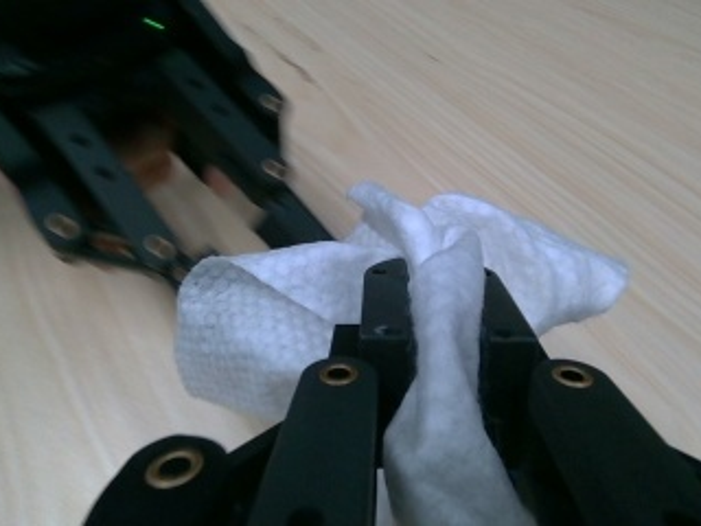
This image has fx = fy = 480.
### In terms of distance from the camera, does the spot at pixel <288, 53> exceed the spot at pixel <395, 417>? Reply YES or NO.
YES

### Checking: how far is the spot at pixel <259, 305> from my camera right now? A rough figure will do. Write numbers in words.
nine centimetres

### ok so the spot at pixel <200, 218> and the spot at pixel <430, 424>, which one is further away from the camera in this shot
the spot at pixel <200, 218>

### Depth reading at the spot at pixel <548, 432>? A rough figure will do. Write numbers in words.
six centimetres

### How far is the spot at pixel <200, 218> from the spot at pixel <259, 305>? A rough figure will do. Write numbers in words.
fifteen centimetres

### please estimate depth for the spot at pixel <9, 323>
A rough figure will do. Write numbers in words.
twenty centimetres

